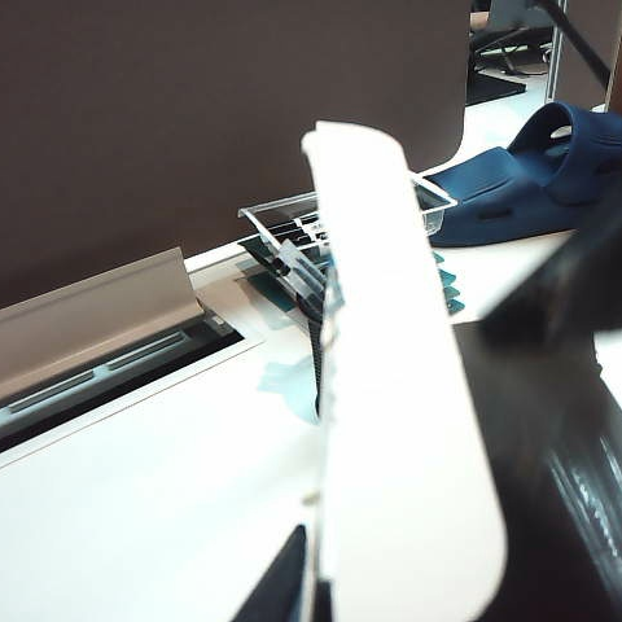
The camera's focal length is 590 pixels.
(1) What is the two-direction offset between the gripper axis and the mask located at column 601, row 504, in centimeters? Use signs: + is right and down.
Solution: [7.4, 5.1]
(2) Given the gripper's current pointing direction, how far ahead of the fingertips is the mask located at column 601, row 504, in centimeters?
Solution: 5.8
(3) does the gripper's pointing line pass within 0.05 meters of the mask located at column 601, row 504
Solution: No.
